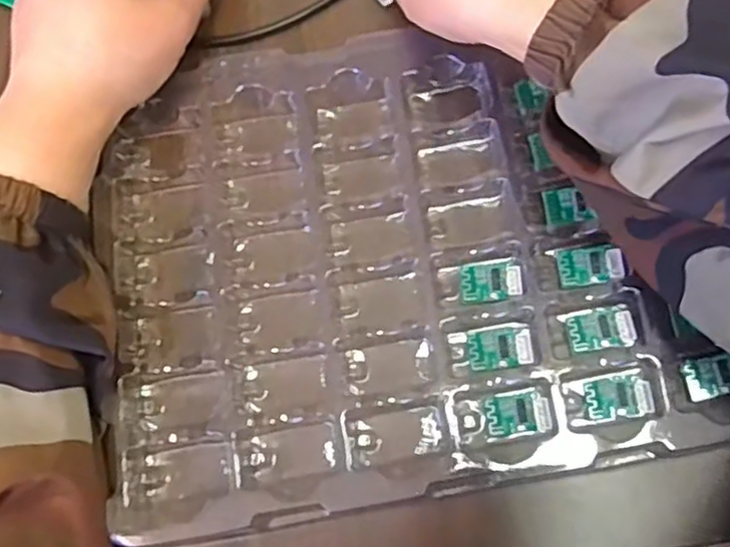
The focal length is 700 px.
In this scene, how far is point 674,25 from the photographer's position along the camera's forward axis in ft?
0.688

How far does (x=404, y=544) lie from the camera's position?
0.965 ft

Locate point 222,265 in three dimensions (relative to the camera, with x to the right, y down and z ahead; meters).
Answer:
(-0.062, -0.003, 0.327)

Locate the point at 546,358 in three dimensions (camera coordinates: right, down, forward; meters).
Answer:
(0.077, 0.036, 0.290)

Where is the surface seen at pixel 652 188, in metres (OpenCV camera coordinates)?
(0.096, -0.028, 0.225)

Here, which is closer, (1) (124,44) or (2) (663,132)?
(2) (663,132)

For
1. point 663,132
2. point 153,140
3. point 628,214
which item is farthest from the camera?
point 153,140

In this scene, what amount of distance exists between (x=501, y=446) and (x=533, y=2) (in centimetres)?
17.7

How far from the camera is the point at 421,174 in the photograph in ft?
1.075

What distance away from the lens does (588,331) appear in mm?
299

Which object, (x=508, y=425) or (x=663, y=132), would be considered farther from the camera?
(x=508, y=425)

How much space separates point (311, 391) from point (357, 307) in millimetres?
42

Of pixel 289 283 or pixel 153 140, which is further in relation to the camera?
pixel 153 140

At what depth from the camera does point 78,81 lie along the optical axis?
30.6 cm

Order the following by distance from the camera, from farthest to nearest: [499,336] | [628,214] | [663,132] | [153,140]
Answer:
[153,140] → [499,336] → [628,214] → [663,132]

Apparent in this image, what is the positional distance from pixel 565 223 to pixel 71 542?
239 mm

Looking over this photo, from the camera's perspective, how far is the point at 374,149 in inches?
13.09

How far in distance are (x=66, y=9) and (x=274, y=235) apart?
123 millimetres

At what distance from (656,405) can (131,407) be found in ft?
0.721

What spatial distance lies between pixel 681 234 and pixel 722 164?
0.041 meters

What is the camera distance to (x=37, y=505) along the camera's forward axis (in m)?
0.278

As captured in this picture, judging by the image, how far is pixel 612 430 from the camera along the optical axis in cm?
28.4

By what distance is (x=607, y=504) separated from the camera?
1.334ft
